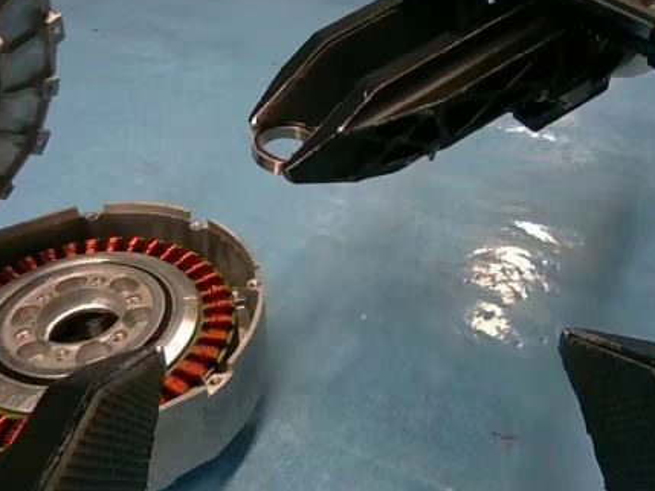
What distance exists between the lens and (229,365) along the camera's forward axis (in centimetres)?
13.1

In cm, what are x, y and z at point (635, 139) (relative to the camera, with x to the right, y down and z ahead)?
(15.8, -5.4, 31.7)

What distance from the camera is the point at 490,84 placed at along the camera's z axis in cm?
14.2

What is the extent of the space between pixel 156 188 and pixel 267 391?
0.131m

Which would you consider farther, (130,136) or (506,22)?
(130,136)

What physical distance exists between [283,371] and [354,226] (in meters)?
0.082

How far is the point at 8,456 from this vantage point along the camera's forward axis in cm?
6.4

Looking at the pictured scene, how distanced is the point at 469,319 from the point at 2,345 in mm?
138

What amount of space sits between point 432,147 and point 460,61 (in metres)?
0.020

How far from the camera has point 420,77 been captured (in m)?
0.141

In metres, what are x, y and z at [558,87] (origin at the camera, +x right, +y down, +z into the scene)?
(0.057, -0.039, 0.155)

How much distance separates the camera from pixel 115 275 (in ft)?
0.534

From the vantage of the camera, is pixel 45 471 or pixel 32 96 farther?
pixel 32 96

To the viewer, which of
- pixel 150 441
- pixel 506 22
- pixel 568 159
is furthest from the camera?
pixel 568 159

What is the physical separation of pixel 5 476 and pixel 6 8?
0.118m

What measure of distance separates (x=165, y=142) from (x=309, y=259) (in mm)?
120

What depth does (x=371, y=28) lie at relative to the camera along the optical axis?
0.167 meters

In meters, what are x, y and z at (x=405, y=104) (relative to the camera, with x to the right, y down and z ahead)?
(0.017, -0.031, 0.138)

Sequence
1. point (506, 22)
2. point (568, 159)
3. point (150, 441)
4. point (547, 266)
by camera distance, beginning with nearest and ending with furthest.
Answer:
1. point (150, 441)
2. point (506, 22)
3. point (547, 266)
4. point (568, 159)

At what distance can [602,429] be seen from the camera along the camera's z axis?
0.093 m

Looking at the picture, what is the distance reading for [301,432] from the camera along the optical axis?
0.525 feet

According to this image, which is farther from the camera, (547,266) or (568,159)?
(568,159)

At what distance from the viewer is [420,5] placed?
170 mm
